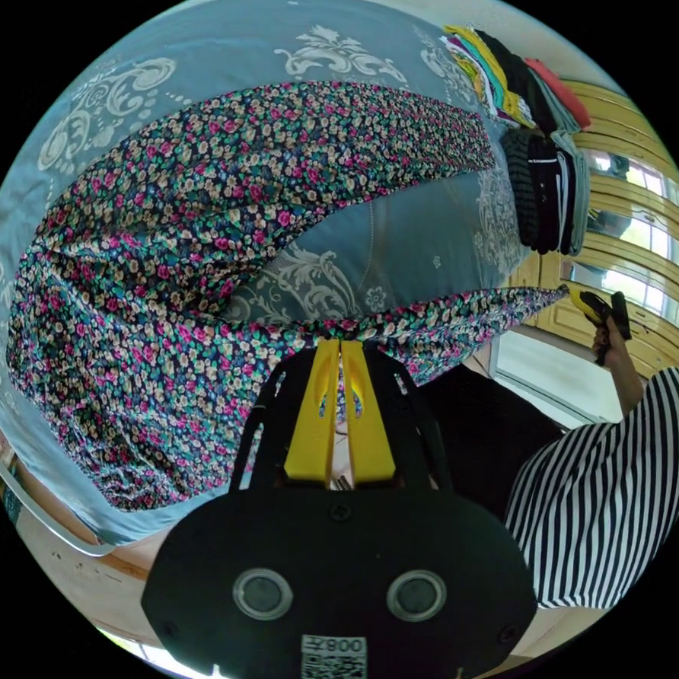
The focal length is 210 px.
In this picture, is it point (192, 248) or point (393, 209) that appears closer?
point (192, 248)

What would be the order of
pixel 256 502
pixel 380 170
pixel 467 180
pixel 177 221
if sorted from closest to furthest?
pixel 256 502, pixel 177 221, pixel 380 170, pixel 467 180

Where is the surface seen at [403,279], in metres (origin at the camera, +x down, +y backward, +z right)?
(-0.145, -0.487, 0.154)

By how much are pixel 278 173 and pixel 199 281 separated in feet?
0.773

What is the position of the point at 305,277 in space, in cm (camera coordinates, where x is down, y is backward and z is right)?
(-11.9, -39.6, -6.5)

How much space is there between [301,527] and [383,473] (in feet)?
0.102

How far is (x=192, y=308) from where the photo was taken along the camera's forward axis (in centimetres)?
30.5

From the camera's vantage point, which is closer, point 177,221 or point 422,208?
point 177,221

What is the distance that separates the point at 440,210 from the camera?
1.600ft

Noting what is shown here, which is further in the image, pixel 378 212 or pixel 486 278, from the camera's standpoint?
pixel 486 278

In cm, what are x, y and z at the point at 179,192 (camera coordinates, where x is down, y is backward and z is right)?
(-24.7, -24.4, -26.5)

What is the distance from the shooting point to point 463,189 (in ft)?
1.665

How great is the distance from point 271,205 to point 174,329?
25.2 centimetres

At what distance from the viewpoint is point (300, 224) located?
1.146 ft

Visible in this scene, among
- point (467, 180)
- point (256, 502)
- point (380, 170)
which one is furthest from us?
point (467, 180)

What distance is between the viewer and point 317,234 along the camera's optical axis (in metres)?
0.388

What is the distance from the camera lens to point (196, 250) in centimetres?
27.8

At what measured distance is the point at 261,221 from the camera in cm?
30.6

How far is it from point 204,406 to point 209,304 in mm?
185

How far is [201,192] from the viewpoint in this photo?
26.3cm

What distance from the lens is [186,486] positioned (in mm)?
369

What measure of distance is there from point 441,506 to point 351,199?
17.89 inches

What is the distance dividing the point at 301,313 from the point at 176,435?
1.182ft
